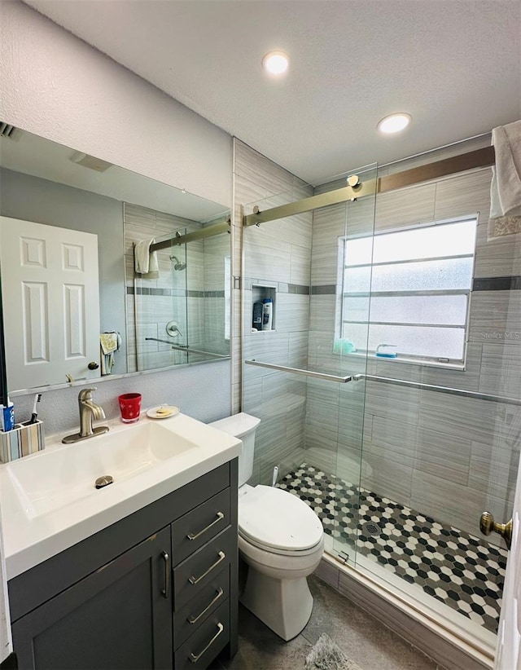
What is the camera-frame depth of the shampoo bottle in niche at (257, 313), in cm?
200.2
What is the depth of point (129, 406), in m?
1.27
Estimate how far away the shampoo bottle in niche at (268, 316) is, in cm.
206.1
